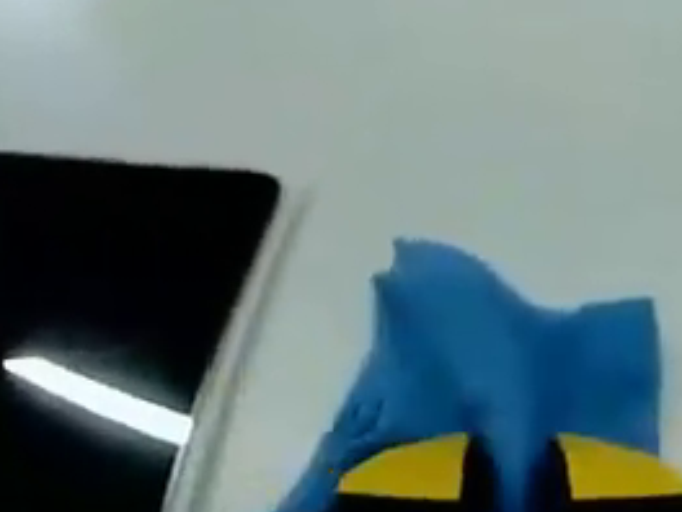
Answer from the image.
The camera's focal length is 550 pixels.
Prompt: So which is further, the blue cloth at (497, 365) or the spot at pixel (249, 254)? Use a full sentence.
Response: Comparing the blue cloth at (497, 365) with the spot at pixel (249, 254), the object at greater depth is the spot at pixel (249, 254).

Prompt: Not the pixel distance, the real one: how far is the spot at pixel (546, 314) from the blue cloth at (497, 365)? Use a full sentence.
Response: The real-world distance between the spot at pixel (546, 314) and the blue cloth at (497, 365) is approximately 1.9 cm.

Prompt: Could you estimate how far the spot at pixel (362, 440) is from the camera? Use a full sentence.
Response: From the lens, the spot at pixel (362, 440) is about 12.6 cm away.

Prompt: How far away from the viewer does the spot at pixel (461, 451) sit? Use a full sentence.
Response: The camera's distance to the spot at pixel (461, 451) comes out to 9.9 cm.

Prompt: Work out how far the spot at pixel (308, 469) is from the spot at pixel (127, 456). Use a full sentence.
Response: A string stretched from the spot at pixel (308, 469) to the spot at pixel (127, 456) would measure 5.5 cm.

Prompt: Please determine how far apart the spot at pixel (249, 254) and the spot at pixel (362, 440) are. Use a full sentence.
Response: The actual distance between the spot at pixel (249, 254) and the spot at pixel (362, 440) is close to 7.4 cm.

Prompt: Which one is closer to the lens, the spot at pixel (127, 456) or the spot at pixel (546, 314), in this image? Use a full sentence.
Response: Out of the spot at pixel (127, 456) and the spot at pixel (546, 314), closest to the camera is the spot at pixel (546, 314).

